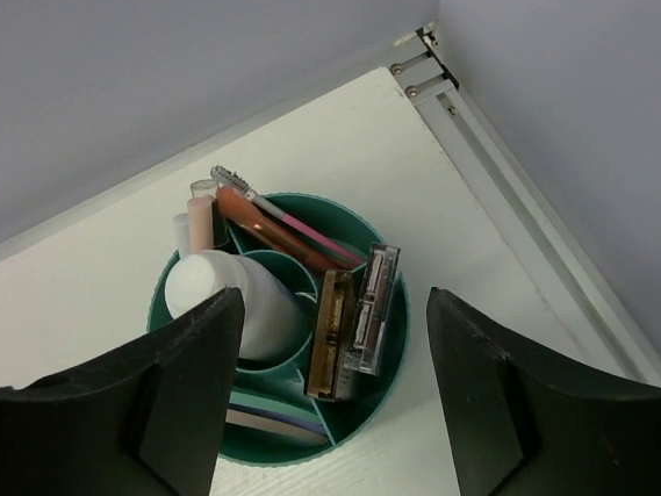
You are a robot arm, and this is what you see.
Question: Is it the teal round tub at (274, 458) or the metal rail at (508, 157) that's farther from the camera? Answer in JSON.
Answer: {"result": "metal rail"}

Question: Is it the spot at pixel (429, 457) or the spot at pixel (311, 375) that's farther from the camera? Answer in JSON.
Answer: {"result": "spot at pixel (429, 457)"}

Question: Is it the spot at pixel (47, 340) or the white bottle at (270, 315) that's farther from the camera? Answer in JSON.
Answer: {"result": "spot at pixel (47, 340)"}

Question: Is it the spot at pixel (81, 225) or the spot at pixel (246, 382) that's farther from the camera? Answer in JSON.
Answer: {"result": "spot at pixel (81, 225)"}

